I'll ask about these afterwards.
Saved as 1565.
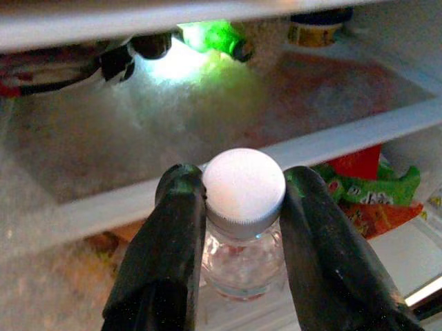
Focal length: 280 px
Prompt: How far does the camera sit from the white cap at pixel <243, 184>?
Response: Maybe 90 mm.

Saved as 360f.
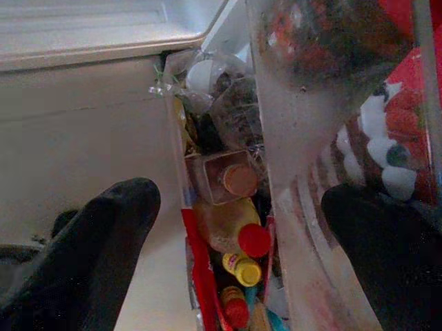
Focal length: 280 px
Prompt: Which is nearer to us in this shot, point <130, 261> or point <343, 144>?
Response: Point <130, 261> sits closer.

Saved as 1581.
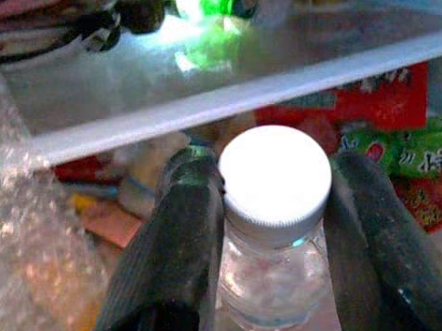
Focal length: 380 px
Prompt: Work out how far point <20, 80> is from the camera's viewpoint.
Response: I'd estimate 396 mm.

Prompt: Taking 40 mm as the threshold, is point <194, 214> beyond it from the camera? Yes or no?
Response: yes

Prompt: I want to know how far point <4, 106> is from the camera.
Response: Estimated at 205 mm.

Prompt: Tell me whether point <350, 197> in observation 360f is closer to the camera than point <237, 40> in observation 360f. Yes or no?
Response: yes

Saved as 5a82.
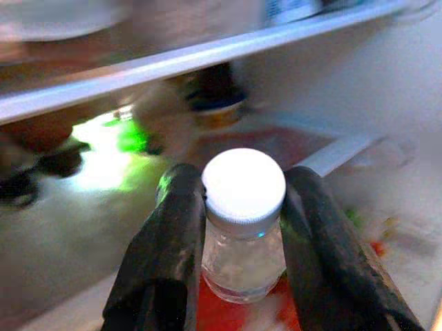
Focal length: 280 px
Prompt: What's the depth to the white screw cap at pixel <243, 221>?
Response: It's about 82 mm away.

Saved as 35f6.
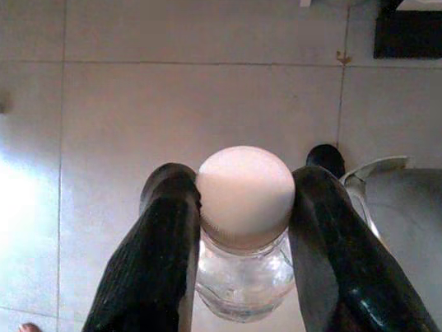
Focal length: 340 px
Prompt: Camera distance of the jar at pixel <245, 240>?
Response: It's roughly 86 mm from the lens.

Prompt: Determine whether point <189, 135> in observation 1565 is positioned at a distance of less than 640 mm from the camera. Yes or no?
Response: yes

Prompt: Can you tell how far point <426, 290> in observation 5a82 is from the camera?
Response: The depth is 382 mm.

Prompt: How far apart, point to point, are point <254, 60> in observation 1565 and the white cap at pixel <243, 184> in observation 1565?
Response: Just about 347 mm.

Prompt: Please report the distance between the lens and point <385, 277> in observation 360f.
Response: 69 mm, roughly.

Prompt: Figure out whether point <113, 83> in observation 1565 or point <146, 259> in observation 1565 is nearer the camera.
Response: Point <146, 259> in observation 1565 is the nearer one.

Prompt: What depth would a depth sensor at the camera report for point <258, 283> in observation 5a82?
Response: Its depth is about 117 mm.

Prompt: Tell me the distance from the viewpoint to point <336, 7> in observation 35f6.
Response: 590 mm from the camera.

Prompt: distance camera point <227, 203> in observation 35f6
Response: 87 mm.

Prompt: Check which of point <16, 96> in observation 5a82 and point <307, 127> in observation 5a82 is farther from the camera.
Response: Point <307, 127> in observation 5a82 is further away.

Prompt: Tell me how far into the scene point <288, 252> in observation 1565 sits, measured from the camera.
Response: The camera is 87 mm from point <288, 252> in observation 1565.

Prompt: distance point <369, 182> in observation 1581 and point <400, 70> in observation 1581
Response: Roughly 356 mm.

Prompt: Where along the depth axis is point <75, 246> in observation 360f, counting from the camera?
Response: Roughly 61 mm from the viewpoint.

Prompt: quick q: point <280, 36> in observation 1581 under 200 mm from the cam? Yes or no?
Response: no

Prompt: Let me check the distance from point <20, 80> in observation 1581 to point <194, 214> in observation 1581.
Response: Just about 394 mm.

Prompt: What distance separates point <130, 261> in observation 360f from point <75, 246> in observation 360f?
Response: Estimated: 21 mm.

